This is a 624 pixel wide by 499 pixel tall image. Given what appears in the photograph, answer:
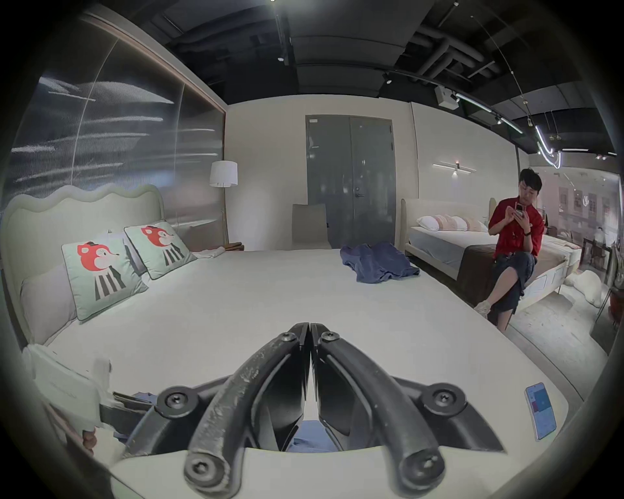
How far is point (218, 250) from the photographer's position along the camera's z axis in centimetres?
126.9

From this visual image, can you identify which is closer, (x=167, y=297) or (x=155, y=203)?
(x=167, y=297)

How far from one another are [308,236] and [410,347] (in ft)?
5.344

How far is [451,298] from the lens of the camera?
1.786 ft

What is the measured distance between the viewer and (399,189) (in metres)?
2.717

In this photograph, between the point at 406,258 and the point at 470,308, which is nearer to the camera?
the point at 470,308

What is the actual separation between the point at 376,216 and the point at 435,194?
1188mm

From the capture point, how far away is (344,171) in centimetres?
266.9

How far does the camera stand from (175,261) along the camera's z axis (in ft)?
3.156

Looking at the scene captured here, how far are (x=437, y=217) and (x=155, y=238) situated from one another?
3241mm

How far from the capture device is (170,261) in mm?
922

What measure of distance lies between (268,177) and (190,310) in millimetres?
2528

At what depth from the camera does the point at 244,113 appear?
7.956 ft

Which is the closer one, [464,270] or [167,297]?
[167,297]

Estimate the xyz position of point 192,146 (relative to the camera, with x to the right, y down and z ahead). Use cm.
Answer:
(-150.2, -131.0, 177.1)

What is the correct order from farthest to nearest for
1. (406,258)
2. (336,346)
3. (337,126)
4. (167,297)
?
(337,126)
(406,258)
(167,297)
(336,346)

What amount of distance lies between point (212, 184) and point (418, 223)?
2.985m

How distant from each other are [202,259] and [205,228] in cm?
130.2

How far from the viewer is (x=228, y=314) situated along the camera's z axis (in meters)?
0.535

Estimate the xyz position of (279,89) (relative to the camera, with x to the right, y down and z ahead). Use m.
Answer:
(-0.530, -2.656, 2.260)

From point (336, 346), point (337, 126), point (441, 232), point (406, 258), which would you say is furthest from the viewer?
point (337, 126)

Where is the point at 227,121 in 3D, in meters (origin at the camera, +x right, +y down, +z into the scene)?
(-1.430, -2.202, 2.442)

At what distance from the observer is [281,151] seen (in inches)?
101.99
